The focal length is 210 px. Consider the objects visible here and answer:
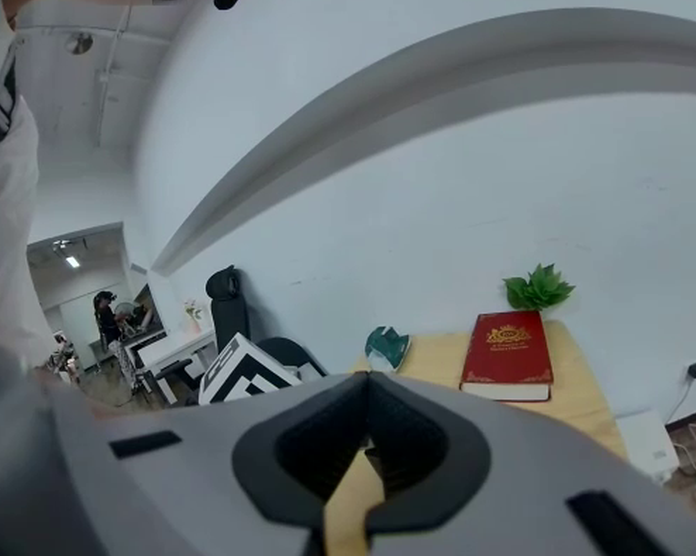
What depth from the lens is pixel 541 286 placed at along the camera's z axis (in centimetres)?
43.3

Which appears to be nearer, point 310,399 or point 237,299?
point 310,399

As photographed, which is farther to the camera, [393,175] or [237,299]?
[237,299]

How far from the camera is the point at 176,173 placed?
1055mm

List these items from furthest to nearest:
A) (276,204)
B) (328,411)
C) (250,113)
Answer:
(276,204) > (250,113) > (328,411)

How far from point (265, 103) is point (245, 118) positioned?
0.116m

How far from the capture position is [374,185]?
62.4 centimetres

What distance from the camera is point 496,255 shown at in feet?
1.645

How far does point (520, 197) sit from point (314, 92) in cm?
61.6

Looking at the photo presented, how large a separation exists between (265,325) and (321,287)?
552 mm

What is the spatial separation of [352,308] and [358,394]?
0.727 meters

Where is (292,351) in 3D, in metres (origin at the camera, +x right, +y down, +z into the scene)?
(-0.277, 0.362, 1.019)

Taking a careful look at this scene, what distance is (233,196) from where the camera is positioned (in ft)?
3.332

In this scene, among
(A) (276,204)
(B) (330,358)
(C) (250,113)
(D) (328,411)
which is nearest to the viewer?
(D) (328,411)

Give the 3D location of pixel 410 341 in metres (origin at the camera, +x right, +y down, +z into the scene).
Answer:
(0.202, 0.209, 0.662)

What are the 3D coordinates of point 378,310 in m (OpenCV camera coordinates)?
(0.108, 0.118, 0.756)

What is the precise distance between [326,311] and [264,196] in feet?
1.912

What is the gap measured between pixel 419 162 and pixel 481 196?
0.198m

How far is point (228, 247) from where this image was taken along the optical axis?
1171 mm

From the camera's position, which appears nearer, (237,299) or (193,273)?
(237,299)

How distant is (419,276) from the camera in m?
0.639

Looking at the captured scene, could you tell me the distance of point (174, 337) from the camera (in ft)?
5.381

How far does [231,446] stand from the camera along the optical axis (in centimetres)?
4.4
